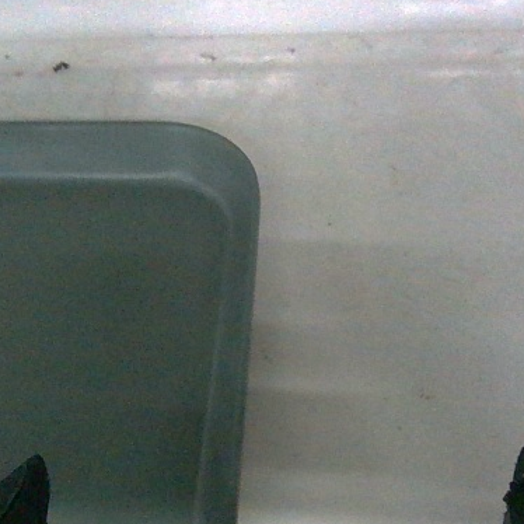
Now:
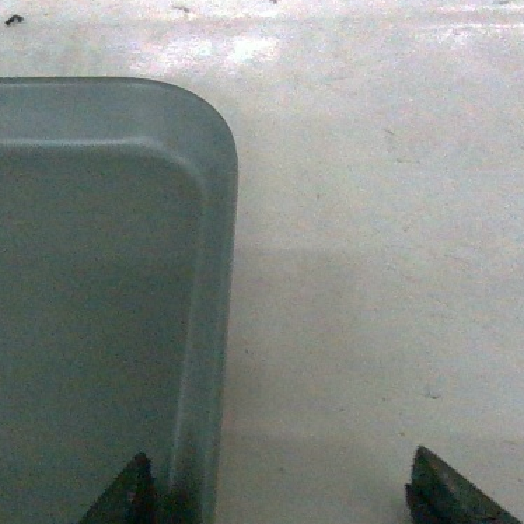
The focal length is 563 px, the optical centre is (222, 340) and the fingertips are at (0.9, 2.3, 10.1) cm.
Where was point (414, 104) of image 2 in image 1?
[416, 143]
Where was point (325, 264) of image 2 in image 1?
[335, 282]
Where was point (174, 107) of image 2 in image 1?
[205, 146]
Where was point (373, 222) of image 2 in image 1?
[377, 246]
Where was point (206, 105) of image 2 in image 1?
[233, 146]
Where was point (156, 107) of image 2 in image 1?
[189, 146]
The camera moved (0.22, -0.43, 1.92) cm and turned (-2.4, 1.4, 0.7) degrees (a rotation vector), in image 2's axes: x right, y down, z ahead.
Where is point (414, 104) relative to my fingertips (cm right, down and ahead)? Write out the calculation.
Match in image 1: (416, 143)
Lens distortion: small
Without the rotation = (416, 143) rotated by (2.4, -1.4, -0.7) degrees = (401, 116)
Disparity in x = 401 - 414 = -13 px
Pixels from centre = 401 - 222 = 179 px
Depth = (focal length × move right - pixels from centre × move ahead) / disparity = (563 × 0.22 - 179 × 1.92) / (-13) = (123.86 - 343.68) / (-13) = -219.82 / (-13) = 16.9 cm
Right of the camera = (x - centre x) × depth / focal length = (414 - 222) × 16.9 / 563 = 5.8 cm
Down from the camera = (y - centre y) × depth / focal length = (104 - 340) × 16.9 / 563 = -7.1 cm
Offset = (right, down, depth) - fingertips = (5.8, -7.1, 16.9) - (0.9, 2.3, 10.1) = (4.9, -9.4, 6.8) cm
Between the fingers? no
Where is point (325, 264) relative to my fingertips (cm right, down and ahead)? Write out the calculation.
Match in image 1: (335, 282)
Lens distortion: small
Without the rotation = (335, 282) rotated by (2.4, -1.4, -0.7) degrees = (320, 257)
Disparity in y = 257 - 264 = -7 px, too small to triangulate
Depth ≈ 13.4 cm
Right of the camera = (x - centre x) × depth / focal length = (325 - 222) × 13.4 / 563 = 2.5 cm
Down from the camera = (y - centre y) × depth / focal length = (264 - 340) × 13.4 / 563 = -1.8 cm
Offset = (right, down, depth) - fingertips = (2.5, -1.8, 13.4) - (0.9, 2.3, 10.1) = (1.6, -4.1, 3.3) cm
Between the fingers? no
